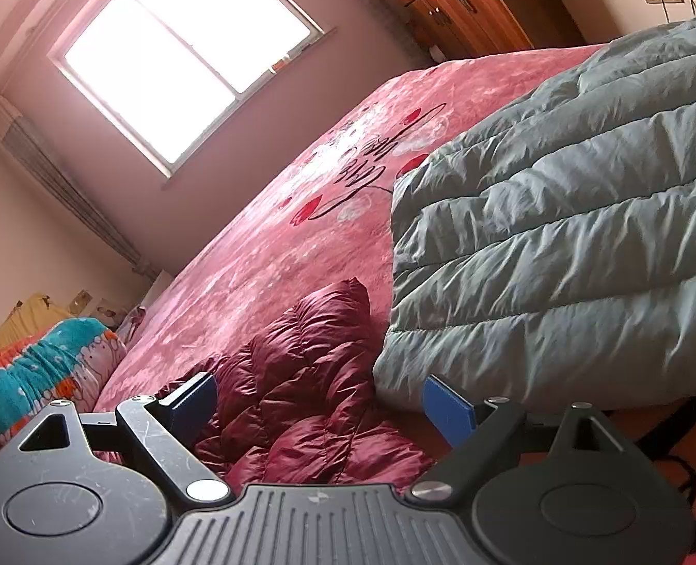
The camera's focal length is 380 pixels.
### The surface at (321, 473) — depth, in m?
The camera sees the surface at (321, 473) at a depth of 0.181 metres.

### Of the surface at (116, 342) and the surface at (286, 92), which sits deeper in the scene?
Depth comparison of the surface at (116, 342) and the surface at (286, 92): the farther is the surface at (286, 92).

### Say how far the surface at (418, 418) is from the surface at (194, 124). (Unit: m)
The straight-line distance between the surface at (418, 418) and the surface at (194, 124) is 2.433 metres.

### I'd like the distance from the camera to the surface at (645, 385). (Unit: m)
The scene depth at the surface at (645, 385) is 0.109 metres.

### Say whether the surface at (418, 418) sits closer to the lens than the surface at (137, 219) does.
Yes.

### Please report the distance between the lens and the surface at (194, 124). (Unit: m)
By my estimate, the surface at (194, 124) is 2.145 metres from the camera.

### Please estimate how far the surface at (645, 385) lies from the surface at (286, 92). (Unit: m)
Going straight from the surface at (645, 385) to the surface at (286, 92) covers 2.343 metres.

